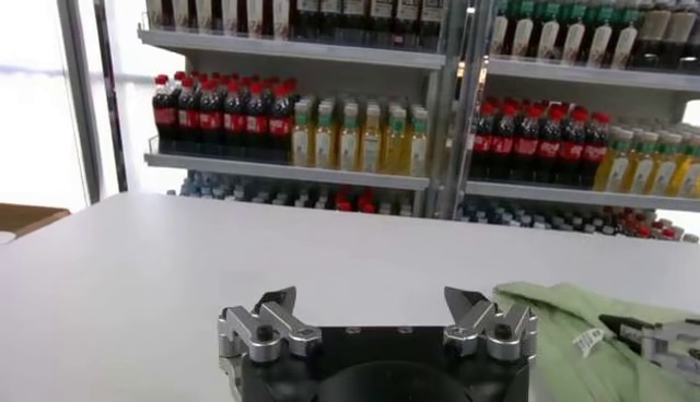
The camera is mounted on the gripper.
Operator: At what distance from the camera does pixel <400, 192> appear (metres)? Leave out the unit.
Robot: 1.36
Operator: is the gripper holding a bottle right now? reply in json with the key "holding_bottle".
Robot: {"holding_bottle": false}
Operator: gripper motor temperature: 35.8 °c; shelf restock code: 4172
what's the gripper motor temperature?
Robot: the gripper motor temperature is 35.8 °c.
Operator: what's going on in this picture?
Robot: a robot gripper is over a white table with a green cloth on the right, and shelves full of bottled drinks stand behind it.
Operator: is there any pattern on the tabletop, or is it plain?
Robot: the tabletop is plain white with no pattern.
